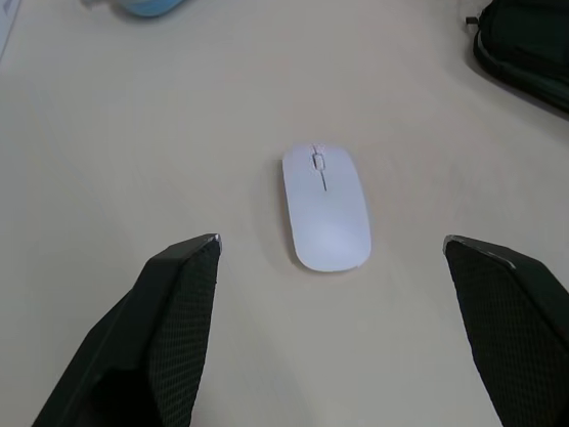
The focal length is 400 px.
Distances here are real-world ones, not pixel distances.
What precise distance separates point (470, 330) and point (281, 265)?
0.177 metres

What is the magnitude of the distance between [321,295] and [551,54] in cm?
31.0

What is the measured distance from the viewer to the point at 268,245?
0.271 m

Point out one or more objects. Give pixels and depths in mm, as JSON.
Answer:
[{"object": "mouse", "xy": [323, 209], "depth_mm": 278}]

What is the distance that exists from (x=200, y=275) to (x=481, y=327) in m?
0.060

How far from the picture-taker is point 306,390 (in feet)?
0.699

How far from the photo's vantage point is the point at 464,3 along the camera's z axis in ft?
1.465

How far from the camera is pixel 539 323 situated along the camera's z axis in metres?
0.063

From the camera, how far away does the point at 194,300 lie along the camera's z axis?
8.1 centimetres

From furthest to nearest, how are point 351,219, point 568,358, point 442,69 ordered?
point 442,69
point 351,219
point 568,358

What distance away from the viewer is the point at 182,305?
7.3 centimetres

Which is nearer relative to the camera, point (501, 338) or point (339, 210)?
point (501, 338)

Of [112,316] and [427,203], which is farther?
[427,203]

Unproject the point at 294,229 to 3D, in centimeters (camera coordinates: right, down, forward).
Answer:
(0.7, 1.1, 27.0)

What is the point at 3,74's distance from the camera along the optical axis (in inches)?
14.72

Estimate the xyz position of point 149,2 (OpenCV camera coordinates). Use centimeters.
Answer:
(-13.1, -20.5, 39.0)

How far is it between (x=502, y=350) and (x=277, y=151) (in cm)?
26.1

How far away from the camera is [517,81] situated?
0.364 metres
